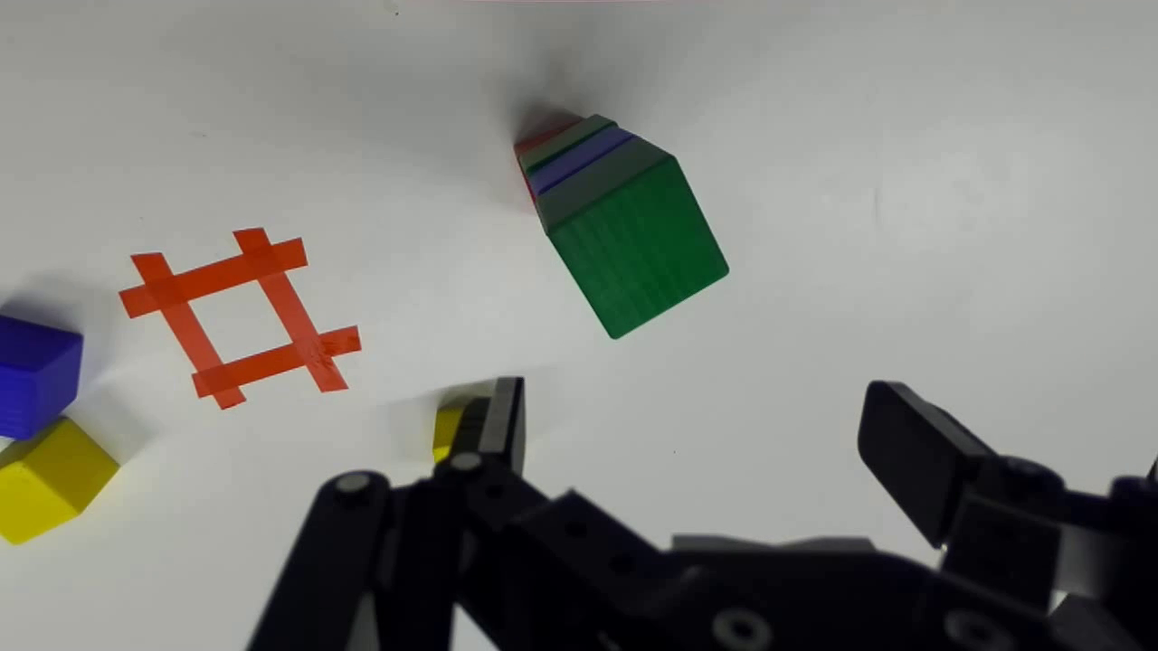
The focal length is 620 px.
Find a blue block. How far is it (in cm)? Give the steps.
Location: (38, 346)
Endpoints: (41, 325), (41, 428)
Span in the image = 428 - 325 = 103 px
Actual span ≈ 6.3 cm
Distance = focal length * actual span / span in the image = 620 * 6.3 / 103 = 37.9 cm
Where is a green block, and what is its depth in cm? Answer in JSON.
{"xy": [625, 224], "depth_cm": 20.8}
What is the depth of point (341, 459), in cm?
46.1
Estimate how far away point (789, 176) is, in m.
0.42
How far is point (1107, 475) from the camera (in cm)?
58.7
